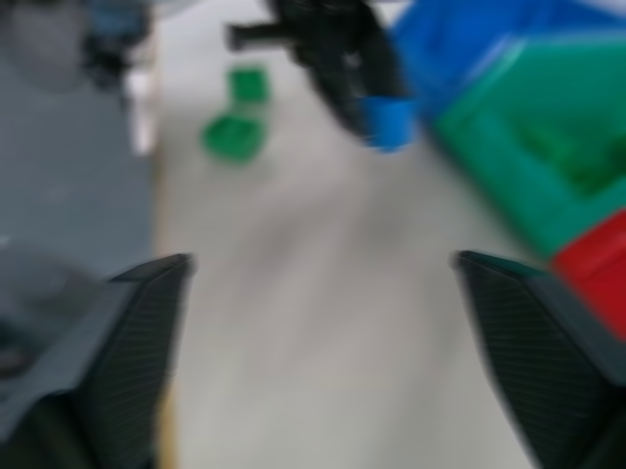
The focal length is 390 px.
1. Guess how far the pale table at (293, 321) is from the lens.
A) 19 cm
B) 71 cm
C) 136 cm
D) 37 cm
A
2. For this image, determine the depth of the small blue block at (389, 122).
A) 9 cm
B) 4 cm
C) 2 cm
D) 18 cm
D
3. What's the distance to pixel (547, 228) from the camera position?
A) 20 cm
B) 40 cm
A
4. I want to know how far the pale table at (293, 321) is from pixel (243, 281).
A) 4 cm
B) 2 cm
A
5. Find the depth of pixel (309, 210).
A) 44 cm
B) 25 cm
B
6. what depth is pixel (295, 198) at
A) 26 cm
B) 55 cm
A
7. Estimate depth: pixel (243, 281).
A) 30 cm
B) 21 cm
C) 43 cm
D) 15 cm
B
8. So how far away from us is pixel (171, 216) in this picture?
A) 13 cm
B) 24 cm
B
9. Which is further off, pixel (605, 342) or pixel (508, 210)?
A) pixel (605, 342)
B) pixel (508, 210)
B
